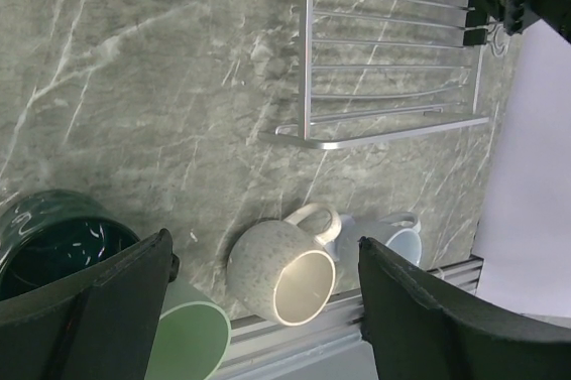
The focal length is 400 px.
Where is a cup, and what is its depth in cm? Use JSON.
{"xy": [279, 268], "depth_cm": 34.9}
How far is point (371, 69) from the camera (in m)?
0.480
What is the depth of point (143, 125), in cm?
32.6
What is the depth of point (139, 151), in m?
0.329
